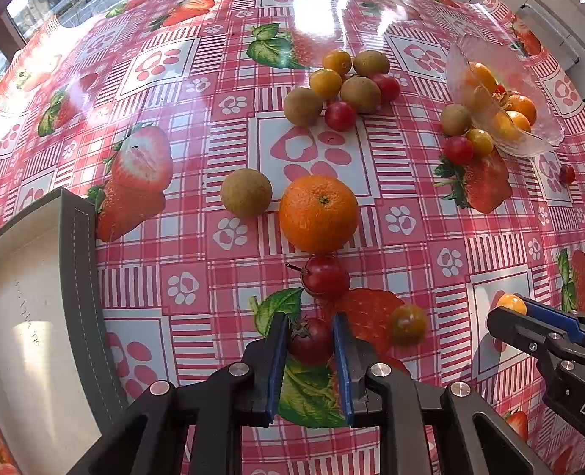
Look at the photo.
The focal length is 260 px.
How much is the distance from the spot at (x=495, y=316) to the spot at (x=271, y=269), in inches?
4.9
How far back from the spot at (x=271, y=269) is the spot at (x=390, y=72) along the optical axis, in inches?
1.6
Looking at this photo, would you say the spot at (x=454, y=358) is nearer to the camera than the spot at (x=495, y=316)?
No
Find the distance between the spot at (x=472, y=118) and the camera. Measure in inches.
5.9
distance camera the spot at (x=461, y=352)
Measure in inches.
4.9
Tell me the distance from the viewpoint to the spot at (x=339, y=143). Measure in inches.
6.2
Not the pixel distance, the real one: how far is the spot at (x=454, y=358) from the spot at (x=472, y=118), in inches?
6.9
